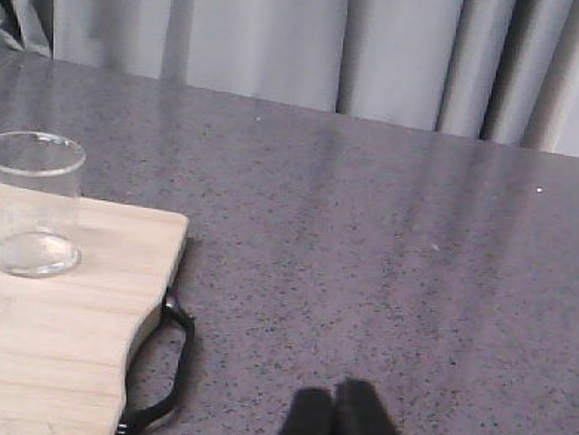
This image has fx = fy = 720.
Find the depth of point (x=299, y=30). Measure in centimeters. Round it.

Approximately 75 cm.

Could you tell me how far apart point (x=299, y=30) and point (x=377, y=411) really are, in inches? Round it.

I'd say 27 in.

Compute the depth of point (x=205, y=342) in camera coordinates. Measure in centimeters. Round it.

The depth is 39 cm.

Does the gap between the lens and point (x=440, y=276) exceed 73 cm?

No

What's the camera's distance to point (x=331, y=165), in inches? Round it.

Depth: 25 in.

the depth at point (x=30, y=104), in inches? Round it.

Roughly 26 in from the viewpoint.

